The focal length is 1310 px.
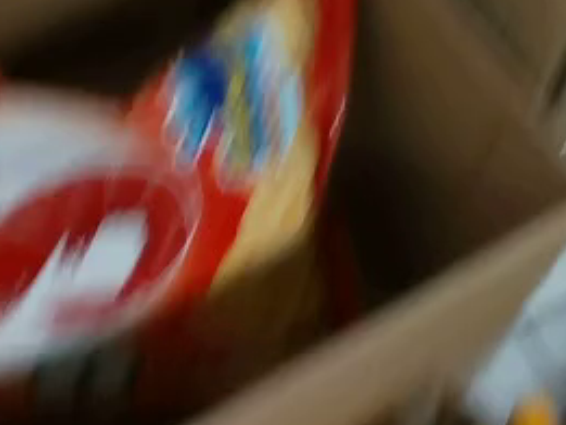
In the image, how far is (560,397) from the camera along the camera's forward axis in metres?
0.536

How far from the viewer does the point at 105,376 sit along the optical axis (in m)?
0.455

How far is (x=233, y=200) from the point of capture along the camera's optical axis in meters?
0.432

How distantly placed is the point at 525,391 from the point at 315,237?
0.118 meters

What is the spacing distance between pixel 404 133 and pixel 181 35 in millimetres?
138

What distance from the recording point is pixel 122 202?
415 mm

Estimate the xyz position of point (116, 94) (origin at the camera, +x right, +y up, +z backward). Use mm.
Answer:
(-71, 51, -560)

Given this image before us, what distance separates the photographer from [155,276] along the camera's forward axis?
0.427 m

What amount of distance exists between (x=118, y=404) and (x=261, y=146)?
10.7 centimetres

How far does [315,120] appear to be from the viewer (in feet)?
1.468

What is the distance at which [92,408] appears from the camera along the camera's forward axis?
0.467 metres

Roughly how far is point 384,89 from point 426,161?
3.1 cm

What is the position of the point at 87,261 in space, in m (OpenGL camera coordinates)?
(-0.061, -0.015, -0.416)

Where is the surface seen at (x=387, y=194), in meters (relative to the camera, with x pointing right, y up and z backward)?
(0.041, 0.007, -0.511)

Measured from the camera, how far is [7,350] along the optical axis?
1.376 feet

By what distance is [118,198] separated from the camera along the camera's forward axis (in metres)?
0.414
